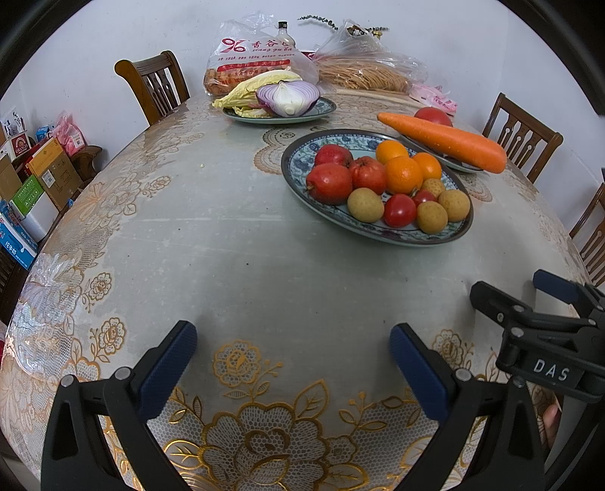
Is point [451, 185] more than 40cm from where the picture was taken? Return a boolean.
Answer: false
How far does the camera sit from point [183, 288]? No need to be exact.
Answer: 13cm
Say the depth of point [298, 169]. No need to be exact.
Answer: 19cm
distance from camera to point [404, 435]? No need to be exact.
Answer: 8cm
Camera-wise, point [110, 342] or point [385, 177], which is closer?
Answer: point [110, 342]
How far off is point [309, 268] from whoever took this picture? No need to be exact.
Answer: 14cm
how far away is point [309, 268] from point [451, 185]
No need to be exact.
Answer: 17cm
